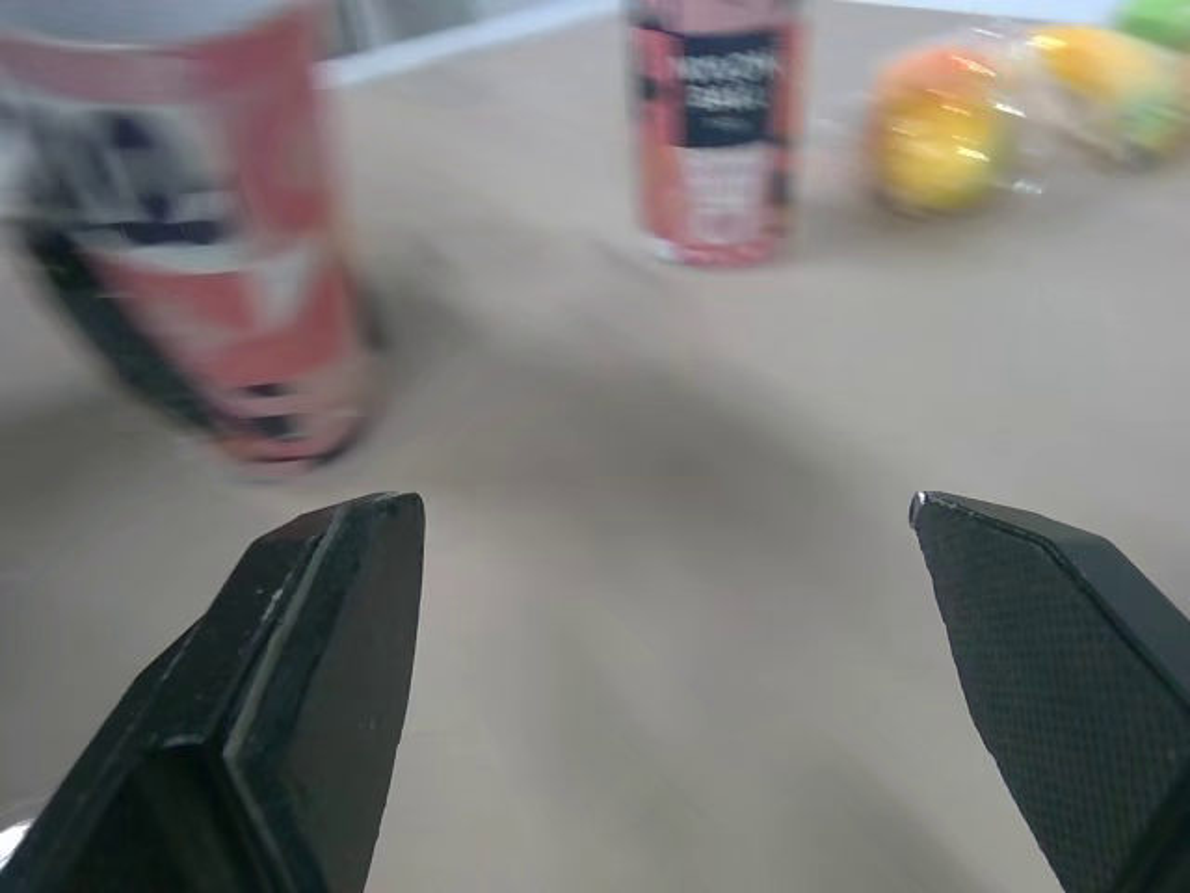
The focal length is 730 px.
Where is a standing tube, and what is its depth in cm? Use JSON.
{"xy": [716, 133], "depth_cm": 28.9}
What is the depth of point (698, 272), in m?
0.320
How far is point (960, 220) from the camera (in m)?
0.334
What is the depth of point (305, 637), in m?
0.063
